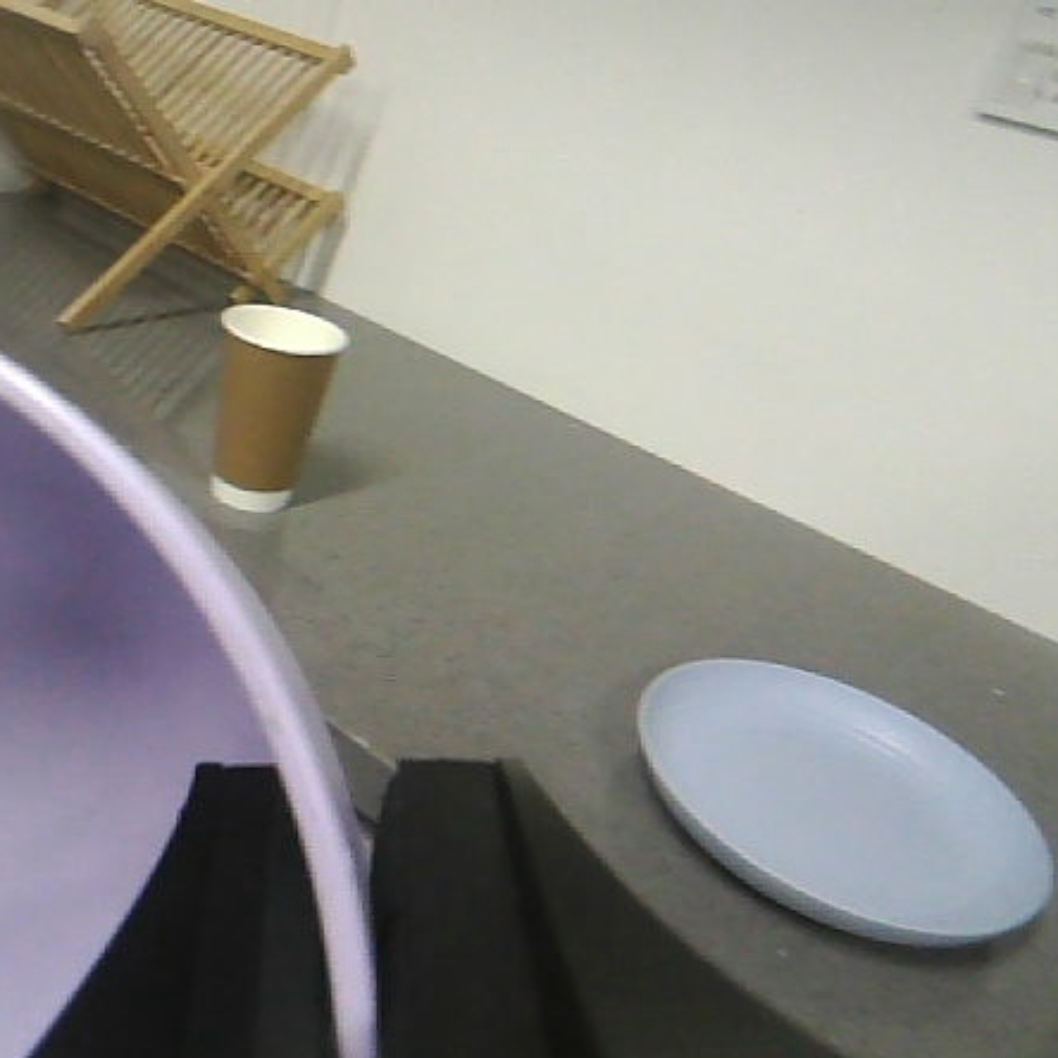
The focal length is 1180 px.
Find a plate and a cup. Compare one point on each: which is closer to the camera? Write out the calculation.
Plate: at (863, 820), depth: about 66.4 cm
Cup: at (279, 351), depth: about 78.8 cm
Compare the depths: 66.4 < 78.8
Answer: plate
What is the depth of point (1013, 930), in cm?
62.6
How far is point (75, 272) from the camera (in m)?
1.259
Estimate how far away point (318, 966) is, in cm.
8.5
